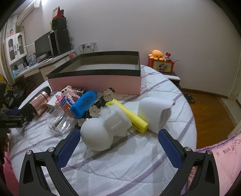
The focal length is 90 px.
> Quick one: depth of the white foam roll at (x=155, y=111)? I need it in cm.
11.9 cm.
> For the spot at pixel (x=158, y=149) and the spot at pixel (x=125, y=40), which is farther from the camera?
The spot at pixel (x=125, y=40).
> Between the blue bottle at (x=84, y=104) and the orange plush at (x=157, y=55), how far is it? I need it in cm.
112.8 cm.
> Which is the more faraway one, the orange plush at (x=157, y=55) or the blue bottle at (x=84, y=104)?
The orange plush.
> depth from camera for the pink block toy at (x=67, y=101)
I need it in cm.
14.0 cm.
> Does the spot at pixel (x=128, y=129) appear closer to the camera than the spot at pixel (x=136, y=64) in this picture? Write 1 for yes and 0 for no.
1
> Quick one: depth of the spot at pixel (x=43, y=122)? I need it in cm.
15.2 cm.
